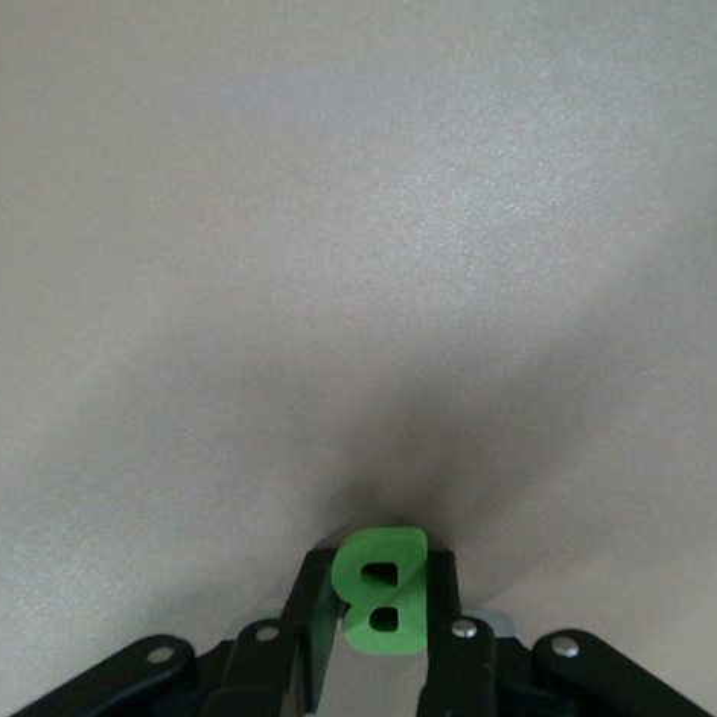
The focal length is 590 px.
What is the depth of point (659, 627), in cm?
15.7
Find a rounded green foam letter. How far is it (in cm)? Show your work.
Position in the image: (379, 562)
Edge pixels: (379, 528), (379, 653)
Span in pixels = 653 - 528 = 125 px
True span: about 3.0 cm
Depth = focal length * true span / span in pixels = 590 * 3.0 / 125 = 14.2 cm
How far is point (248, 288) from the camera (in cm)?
14.9
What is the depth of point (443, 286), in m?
0.149
